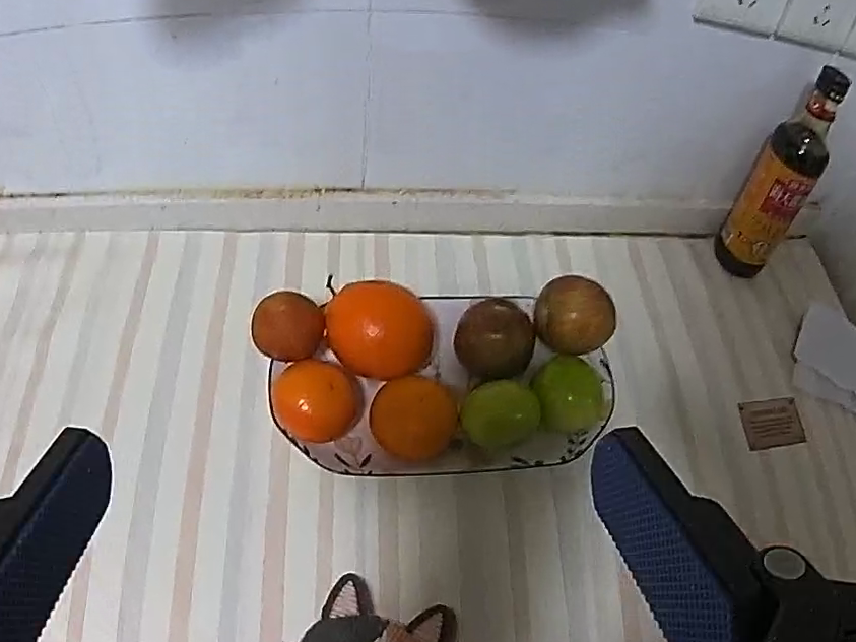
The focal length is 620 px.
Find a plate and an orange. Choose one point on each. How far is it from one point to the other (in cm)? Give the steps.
Plate: at (356, 455), depth ~ 44.2 cm
Orange: at (380, 332), depth ~ 44.3 cm
Gap across the image ~ 9.3 cm
Depth gap = 44.3 - 44.2 = 0.1 cm
Total distance = sqrt(gap across the image**2 + depth gap**2) = sqrt(9.3**2 + 0.1**2) = 9.3 cm
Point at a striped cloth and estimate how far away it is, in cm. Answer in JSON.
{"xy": [221, 542], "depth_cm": 40.6}
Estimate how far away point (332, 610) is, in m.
0.38
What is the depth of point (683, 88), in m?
0.47
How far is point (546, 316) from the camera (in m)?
0.46
